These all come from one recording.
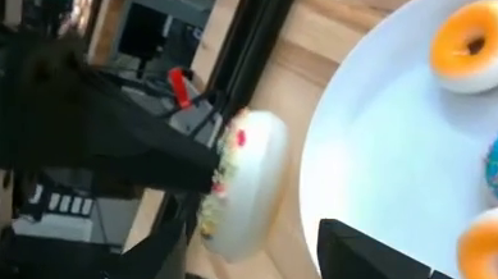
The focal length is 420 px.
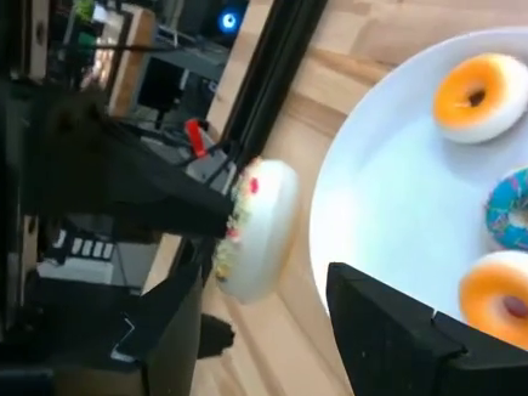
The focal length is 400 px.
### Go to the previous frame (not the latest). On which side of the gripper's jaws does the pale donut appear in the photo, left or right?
right

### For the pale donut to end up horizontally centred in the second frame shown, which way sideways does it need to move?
left

